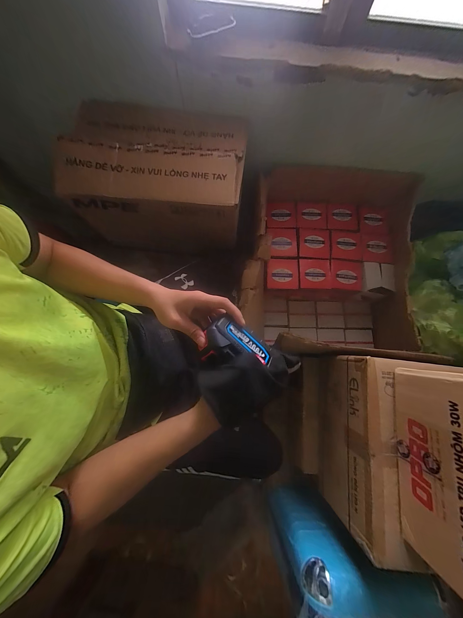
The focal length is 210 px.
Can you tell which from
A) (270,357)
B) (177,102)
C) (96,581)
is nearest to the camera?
(270,357)

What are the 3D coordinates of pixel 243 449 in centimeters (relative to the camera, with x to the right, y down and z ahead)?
(3.2, 36.7, 56.0)

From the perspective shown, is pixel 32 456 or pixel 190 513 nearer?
pixel 32 456

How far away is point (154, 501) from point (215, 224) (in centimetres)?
132.1

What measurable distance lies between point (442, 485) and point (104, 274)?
0.658 metres

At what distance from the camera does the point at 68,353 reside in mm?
267

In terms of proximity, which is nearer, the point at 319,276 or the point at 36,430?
the point at 36,430

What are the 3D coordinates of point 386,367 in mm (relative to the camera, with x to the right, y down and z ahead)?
(347, 131, 479)

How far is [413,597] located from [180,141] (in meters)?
1.236

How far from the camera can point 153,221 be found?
0.650 metres

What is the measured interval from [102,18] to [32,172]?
64.3 cm

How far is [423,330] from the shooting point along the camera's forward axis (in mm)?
656

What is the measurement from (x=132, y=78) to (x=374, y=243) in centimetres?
100.0

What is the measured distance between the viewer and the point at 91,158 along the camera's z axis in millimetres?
551

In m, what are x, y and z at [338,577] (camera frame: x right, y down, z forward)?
(0.240, 0.600, 0.478)

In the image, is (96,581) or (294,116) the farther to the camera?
(96,581)

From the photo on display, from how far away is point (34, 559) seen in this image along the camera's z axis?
226 millimetres

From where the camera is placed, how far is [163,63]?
1.889 feet

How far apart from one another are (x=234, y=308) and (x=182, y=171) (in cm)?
45.0

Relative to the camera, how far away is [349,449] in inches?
19.81

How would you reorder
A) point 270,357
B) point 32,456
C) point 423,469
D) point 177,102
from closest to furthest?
point 32,456 → point 270,357 → point 423,469 → point 177,102

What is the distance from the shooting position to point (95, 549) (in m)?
0.915

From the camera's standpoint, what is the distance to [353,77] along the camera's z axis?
0.511 m
